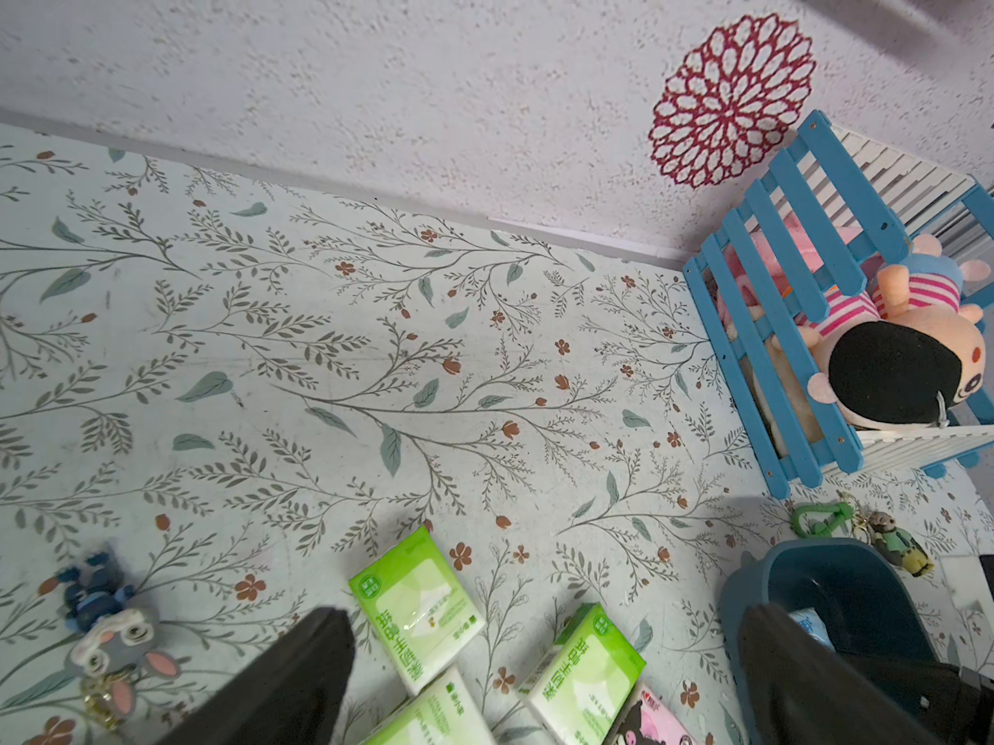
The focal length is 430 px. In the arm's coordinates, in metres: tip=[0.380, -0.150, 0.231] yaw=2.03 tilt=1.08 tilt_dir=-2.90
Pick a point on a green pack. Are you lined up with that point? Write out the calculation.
Green pack: pixel (434, 737)
Going straight down, the gripper lands at: (428, 661)
Gap right in the picture ≈ 0.010 m
Gap up in the picture ≈ -0.035 m
Picture right, in the arm's axes = (cos(yaw), sin(yaw)) = (cos(2.03), sin(2.03)) = (-0.443, 0.896)
Picture up, in the arm's axes = (-sin(yaw), cos(yaw)) = (-0.896, -0.443)
Move = gap right × picture right + gap up × picture up = 0.010 × (-0.443, 0.896) + (-0.035) × (-0.896, -0.443) = (0.027, 0.024) m
Goal = tip + move = (0.380, -0.150) + (0.027, 0.024) = (0.407, -0.126) m
Distance to move = √(0.027² + 0.024²) = 0.036 m
Lined up (within 0.02 m)? 0.036 ≥ 0.02, so no
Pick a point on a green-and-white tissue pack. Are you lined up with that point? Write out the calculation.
Green-and-white tissue pack: pixel (421, 611)
Going straight down, the gripper lands at: (428, 661)
Gap right in the picture ≈ -0.008 m
Gap up in the picture ≈ 0.025 m
Picture right, in the arm's axes = (cos(yaw), sin(yaw)) = (cos(2.03), sin(2.03)) = (-0.443, 0.896)
Picture up, in the arm's axes = (-sin(yaw), cos(yaw)) = (-0.896, -0.443)
Move = gap right × picture right + gap up × picture up = -0.008 × (-0.443, 0.896) + 0.025 × (-0.896, -0.443) = (-0.019, -0.018) m
Goal = tip + move = (0.380, -0.150) + (-0.019, -0.018) = (0.361, -0.168) m
Distance to move = √((-0.019)² + (-0.018)²) = 0.026 m
Lined up (within 0.02 m)? 0.026 ≥ 0.02, so no
